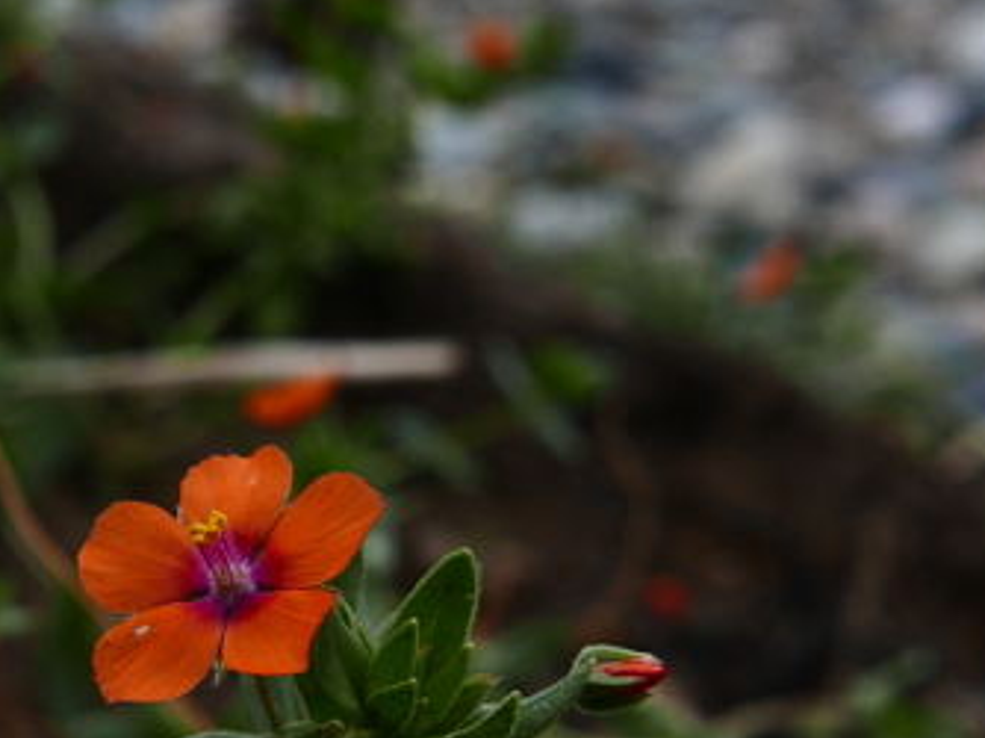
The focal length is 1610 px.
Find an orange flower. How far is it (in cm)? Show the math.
Location: (219, 574)
Endpoints: (95, 650), (370, 485)
Size in the image = sqrt((370 - 95)**2 + (650 - 485)**2) = 321 px
True size ~ 1.2 cm
Depth = focal length * true size / size in the image = 1610 * 1.2 / 321 = 6.0 cm
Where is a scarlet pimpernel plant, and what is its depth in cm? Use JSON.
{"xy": [319, 730], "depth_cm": 6.1}
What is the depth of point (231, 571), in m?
0.063
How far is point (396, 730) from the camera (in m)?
0.061
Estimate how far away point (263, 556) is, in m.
0.062
